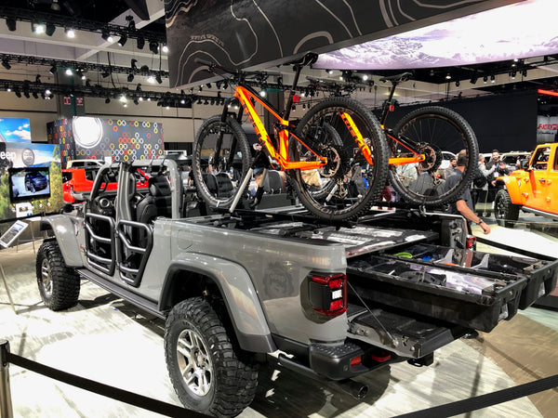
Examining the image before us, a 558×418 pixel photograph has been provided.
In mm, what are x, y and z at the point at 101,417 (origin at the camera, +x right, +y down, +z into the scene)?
(-1215, 1431, 2893)

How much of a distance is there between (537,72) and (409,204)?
61.6 feet

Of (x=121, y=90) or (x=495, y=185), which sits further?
(x=121, y=90)

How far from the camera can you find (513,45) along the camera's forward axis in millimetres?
6527

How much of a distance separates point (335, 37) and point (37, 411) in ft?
13.3

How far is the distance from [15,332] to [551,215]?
956cm

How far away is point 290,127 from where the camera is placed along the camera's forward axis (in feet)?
11.1

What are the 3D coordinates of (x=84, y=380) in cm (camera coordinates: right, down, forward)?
(-91, 80, 196)

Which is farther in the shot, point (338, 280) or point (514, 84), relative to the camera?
point (514, 84)

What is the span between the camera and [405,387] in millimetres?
3162

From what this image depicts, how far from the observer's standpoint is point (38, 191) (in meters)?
8.14

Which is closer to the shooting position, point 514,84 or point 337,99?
point 337,99

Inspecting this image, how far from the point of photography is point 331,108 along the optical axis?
10.2ft

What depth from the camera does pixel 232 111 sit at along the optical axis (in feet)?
14.5

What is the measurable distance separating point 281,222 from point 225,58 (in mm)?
2989

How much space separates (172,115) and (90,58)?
31.9 ft

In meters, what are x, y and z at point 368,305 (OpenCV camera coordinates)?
(0.56, 0.60, 2.62)

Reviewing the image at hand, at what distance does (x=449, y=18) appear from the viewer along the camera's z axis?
334 centimetres

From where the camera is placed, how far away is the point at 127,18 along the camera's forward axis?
1080 centimetres

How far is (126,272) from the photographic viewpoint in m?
3.76

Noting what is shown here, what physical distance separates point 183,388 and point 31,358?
1.79 m

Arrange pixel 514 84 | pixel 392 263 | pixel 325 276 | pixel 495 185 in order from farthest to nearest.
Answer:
pixel 514 84 > pixel 495 185 > pixel 392 263 > pixel 325 276

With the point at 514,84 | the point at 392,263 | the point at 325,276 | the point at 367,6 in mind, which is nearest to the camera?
the point at 325,276
